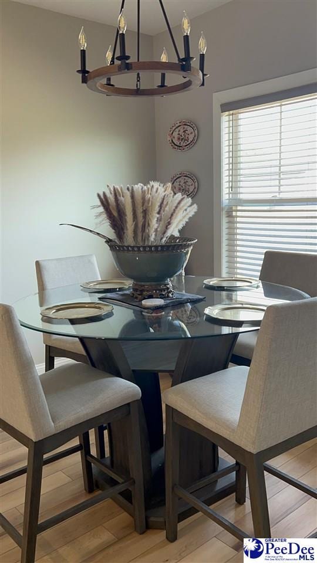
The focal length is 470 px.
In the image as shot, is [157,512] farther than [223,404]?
Yes

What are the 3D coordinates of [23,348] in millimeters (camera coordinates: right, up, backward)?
(-448, -223, -1569)

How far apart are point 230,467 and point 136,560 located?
0.52 meters

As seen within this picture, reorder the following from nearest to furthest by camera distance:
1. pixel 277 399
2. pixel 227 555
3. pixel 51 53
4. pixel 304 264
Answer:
pixel 277 399 → pixel 227 555 → pixel 304 264 → pixel 51 53

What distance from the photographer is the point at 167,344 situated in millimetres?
2879

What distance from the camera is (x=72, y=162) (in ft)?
11.8

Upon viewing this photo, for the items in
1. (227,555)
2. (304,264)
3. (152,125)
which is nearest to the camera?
(227,555)

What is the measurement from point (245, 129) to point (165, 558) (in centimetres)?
271

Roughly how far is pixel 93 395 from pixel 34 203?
80.1 inches

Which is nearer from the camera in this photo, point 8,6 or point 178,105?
point 8,6

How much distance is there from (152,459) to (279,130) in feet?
7.27

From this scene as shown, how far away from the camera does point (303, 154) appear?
304cm

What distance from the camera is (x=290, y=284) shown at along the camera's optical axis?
2.81m

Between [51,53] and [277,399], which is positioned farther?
[51,53]

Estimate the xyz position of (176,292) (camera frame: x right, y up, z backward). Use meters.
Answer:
(0.09, -0.05, -2.32)

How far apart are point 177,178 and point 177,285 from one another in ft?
5.38

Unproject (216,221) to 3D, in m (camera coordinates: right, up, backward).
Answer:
(0.45, 0.46, -3.68)

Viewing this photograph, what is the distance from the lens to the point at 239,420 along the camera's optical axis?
5.09 feet

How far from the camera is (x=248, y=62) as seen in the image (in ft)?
10.6

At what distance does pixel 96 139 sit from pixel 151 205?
6.53 feet

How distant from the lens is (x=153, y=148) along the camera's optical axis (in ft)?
13.5

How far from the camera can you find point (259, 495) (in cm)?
153

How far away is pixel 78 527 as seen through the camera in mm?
2006
